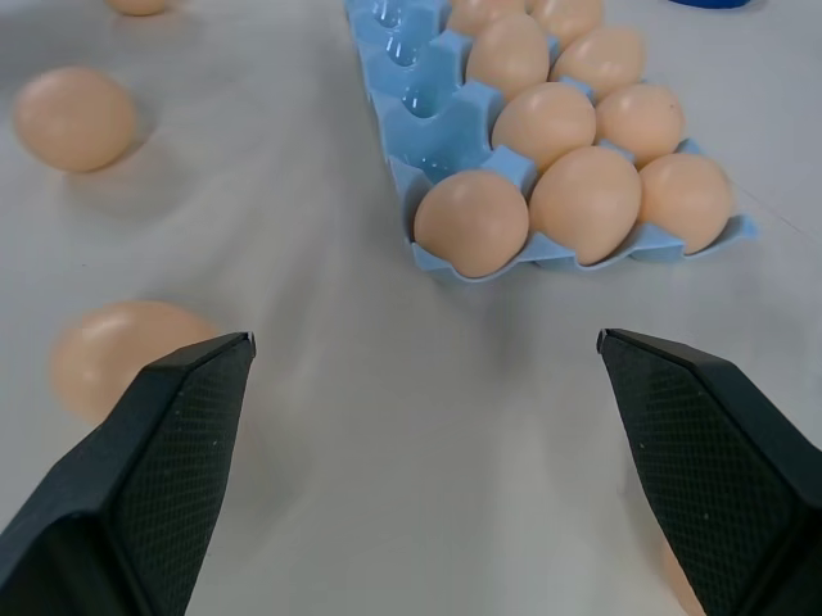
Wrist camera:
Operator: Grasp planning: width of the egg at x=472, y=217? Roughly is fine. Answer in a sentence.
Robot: I'd put it at 0.04 m.
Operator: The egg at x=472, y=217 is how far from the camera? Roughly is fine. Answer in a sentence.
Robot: I'd estimate 0.19 m.
